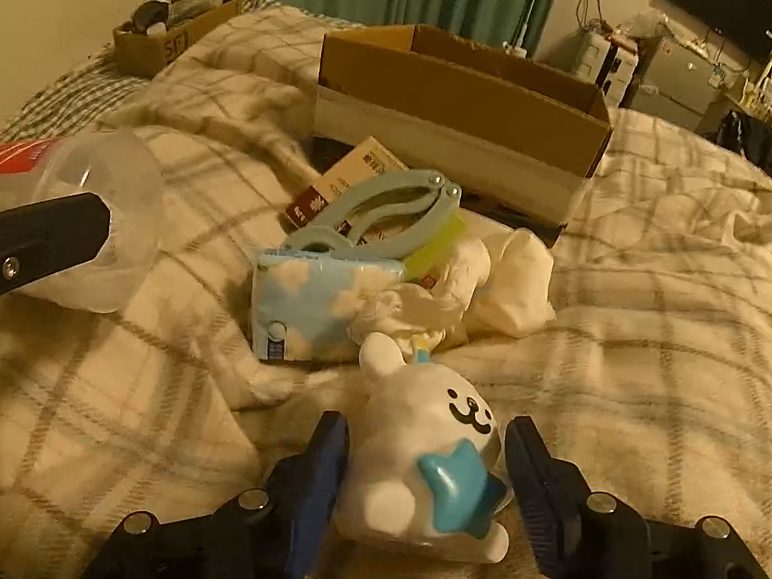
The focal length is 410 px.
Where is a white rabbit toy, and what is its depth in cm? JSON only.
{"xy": [429, 456], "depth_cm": 9.7}
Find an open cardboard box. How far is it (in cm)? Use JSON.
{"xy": [455, 107], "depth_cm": 24.9}
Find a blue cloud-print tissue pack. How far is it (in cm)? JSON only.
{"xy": [317, 305], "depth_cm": 18.3}
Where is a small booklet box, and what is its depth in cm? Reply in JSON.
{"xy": [343, 180], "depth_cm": 23.5}
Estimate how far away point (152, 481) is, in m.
0.112
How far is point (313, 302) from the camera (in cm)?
18.2
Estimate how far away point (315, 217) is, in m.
0.233
